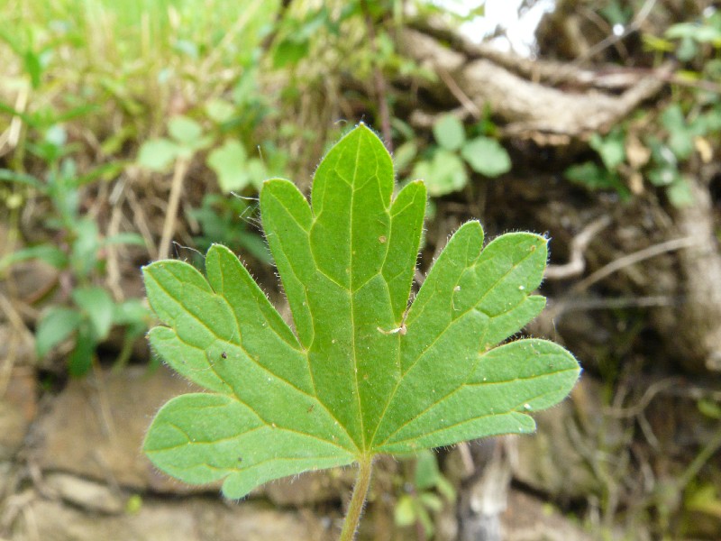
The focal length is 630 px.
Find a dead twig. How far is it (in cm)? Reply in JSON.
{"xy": [634, 260], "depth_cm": 45.6}
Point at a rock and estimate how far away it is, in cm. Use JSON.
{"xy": [109, 427], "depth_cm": 42.7}
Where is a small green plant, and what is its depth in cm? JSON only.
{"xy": [458, 157], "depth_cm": 43.1}
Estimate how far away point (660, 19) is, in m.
0.500
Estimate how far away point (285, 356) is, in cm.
19.9
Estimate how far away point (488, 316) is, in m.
0.198
